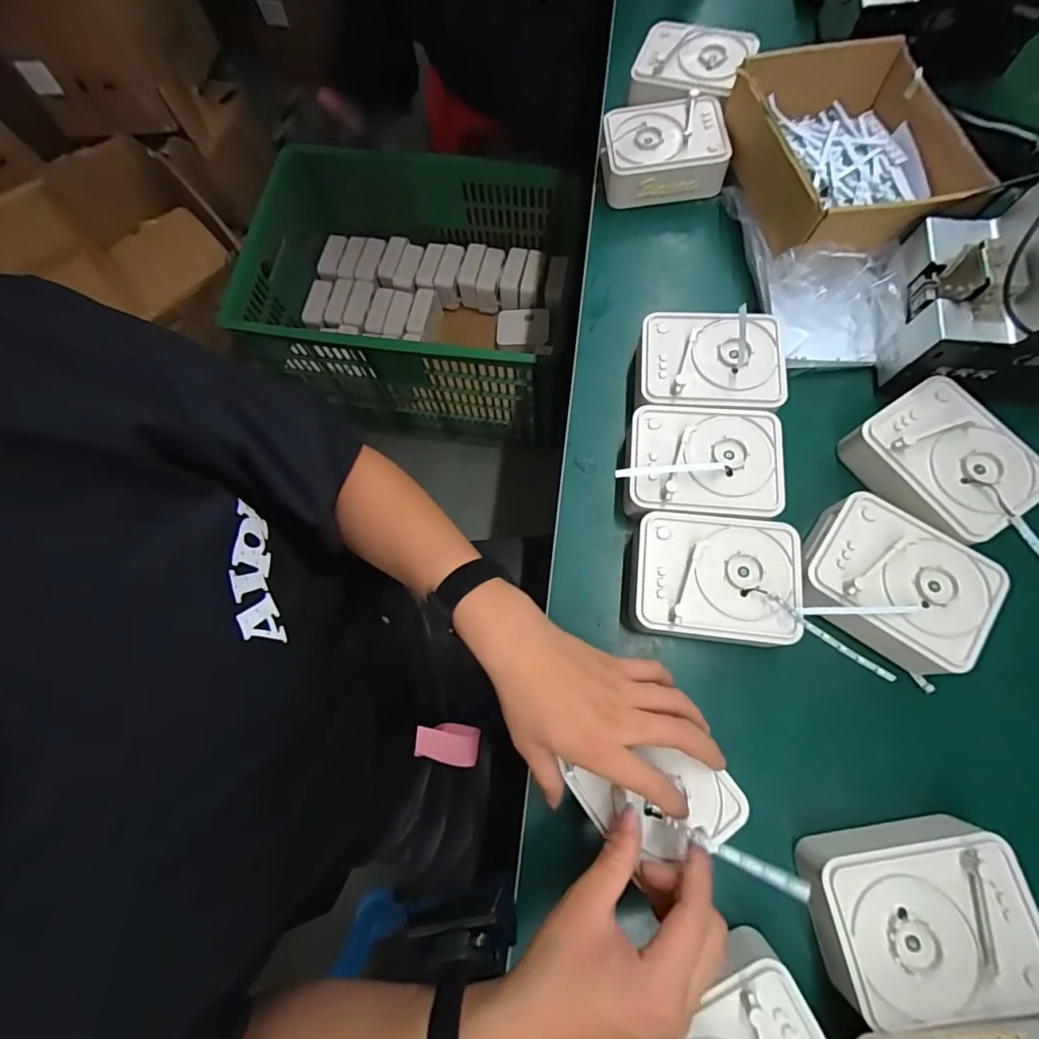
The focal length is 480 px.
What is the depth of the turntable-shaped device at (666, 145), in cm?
52.9
